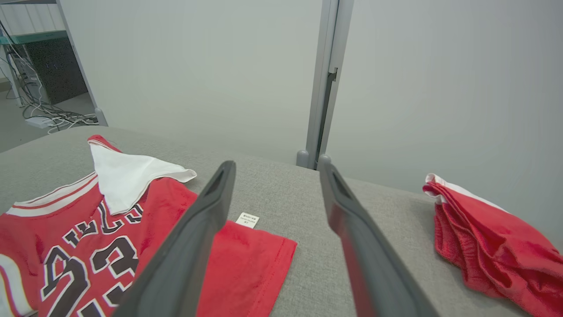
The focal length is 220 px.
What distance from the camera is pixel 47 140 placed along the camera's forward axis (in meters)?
0.46

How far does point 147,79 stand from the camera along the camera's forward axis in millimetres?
757

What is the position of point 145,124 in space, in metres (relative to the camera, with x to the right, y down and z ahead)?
(-0.550, -0.132, 0.877)

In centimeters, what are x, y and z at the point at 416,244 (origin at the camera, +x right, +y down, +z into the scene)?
(17.0, 10.9, 25.9)

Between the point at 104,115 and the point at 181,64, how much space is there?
559 mm

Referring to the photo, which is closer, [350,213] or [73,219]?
[350,213]

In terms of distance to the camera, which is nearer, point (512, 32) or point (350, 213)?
point (350, 213)

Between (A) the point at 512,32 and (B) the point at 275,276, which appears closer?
(B) the point at 275,276

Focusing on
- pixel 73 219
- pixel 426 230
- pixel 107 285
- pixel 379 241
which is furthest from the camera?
pixel 426 230

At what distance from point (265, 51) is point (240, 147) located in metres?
0.33

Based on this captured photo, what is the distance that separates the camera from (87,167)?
0.36m

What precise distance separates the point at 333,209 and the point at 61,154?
1.787 ft

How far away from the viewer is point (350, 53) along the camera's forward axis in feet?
1.65

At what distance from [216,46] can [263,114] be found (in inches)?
9.15

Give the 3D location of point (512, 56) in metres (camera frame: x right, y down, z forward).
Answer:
(0.468, -0.201, 0.401)

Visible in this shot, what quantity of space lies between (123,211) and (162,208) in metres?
0.06

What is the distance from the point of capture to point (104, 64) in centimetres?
79.4

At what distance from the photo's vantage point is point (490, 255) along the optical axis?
0.19m

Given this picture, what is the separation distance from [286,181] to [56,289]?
11.34 inches

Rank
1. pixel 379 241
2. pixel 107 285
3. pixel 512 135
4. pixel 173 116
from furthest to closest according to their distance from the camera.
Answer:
pixel 173 116, pixel 512 135, pixel 107 285, pixel 379 241

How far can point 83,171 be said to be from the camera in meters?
0.35

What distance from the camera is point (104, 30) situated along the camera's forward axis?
0.71m

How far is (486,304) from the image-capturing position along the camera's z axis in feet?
0.66
